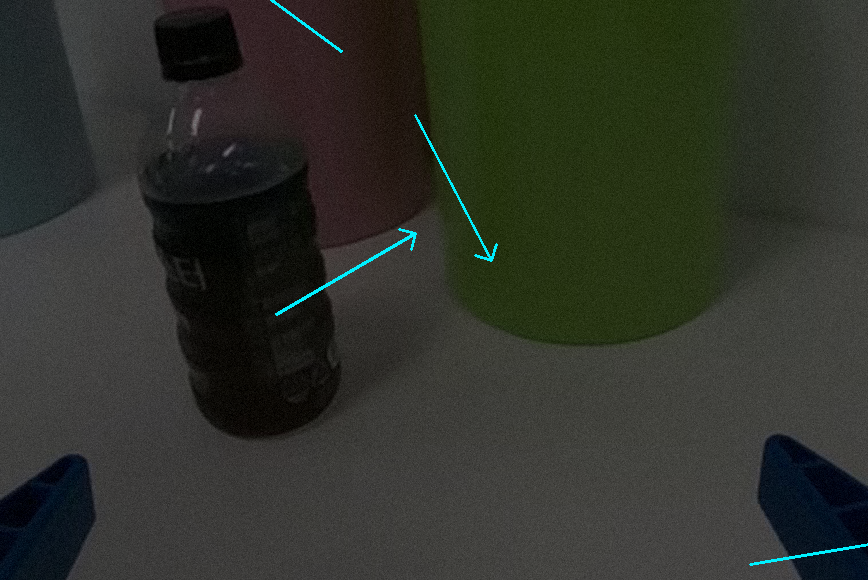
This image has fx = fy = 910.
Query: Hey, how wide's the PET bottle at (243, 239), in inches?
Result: 2.6 in.
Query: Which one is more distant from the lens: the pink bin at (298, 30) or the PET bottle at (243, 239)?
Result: The pink bin.
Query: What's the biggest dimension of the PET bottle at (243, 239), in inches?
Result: 7.2 in.
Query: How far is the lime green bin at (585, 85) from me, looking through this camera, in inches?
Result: 14.9 in.
